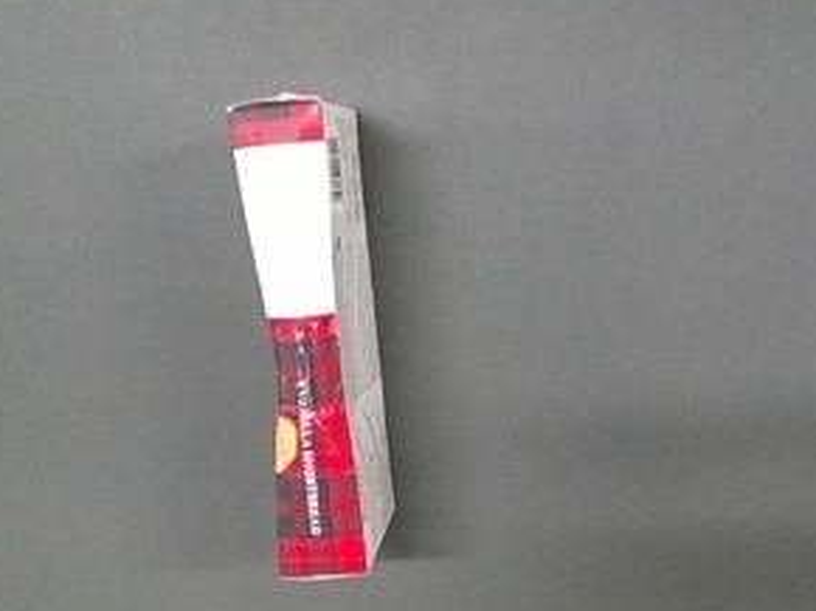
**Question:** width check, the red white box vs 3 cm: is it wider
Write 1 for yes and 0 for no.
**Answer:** 1

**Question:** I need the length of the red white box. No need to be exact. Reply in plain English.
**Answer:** I'd put the red white box at 21 cm.

